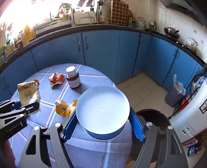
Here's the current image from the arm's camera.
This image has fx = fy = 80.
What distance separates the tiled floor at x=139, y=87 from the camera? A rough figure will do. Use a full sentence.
In camera coordinates, the tiled floor at x=139, y=87 has a depth of 110 cm.
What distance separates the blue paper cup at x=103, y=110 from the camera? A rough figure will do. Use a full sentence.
In camera coordinates, the blue paper cup at x=103, y=110 has a depth of 10 cm.
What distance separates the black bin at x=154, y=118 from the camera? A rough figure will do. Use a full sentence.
In camera coordinates, the black bin at x=154, y=118 has a depth of 29 cm.
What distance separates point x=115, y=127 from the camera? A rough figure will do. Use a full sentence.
In camera coordinates, point x=115, y=127 has a depth of 8 cm.
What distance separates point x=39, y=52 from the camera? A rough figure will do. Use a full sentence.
In camera coordinates, point x=39, y=52 has a depth of 36 cm.
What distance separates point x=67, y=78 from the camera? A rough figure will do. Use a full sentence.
In camera coordinates, point x=67, y=78 has a depth of 23 cm.
